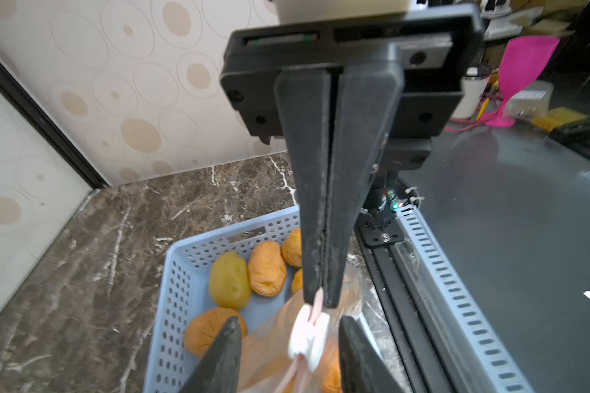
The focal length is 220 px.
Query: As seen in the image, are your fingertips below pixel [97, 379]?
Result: No.
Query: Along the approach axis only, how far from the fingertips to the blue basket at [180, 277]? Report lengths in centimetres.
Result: Something like 21 centimetres.
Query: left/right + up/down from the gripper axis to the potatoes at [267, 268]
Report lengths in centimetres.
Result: It's 4 centimetres left and 16 centimetres down.
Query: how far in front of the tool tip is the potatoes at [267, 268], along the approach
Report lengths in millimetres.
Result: It's 208 millimetres.
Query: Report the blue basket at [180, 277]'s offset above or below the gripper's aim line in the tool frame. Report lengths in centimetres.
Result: You'd move 19 centimetres down.
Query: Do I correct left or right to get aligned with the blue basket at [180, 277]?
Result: Hmm, left.
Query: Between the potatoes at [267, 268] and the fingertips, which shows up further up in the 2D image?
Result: The potatoes at [267, 268] is further up in the 2D image.
